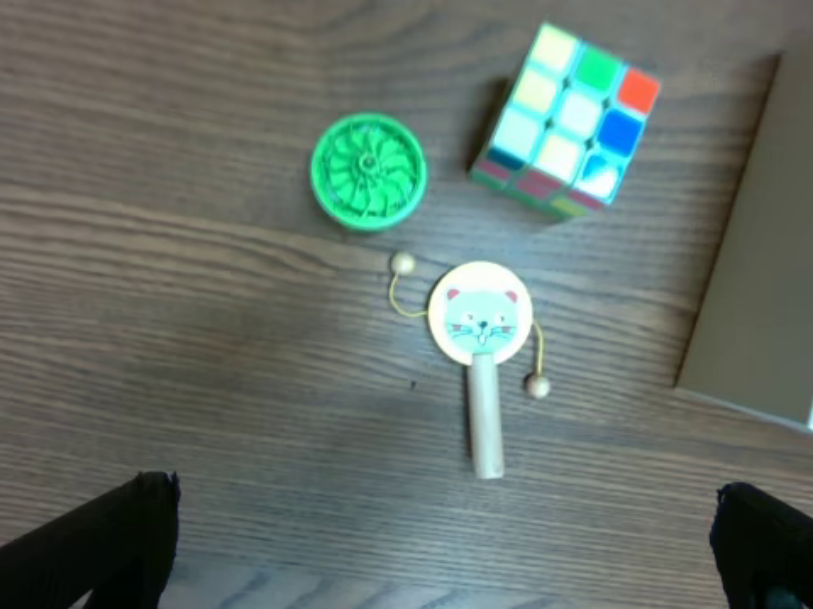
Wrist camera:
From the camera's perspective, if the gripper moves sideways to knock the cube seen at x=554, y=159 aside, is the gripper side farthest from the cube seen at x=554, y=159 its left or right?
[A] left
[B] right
[A]

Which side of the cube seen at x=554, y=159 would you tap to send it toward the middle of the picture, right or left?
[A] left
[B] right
[B]

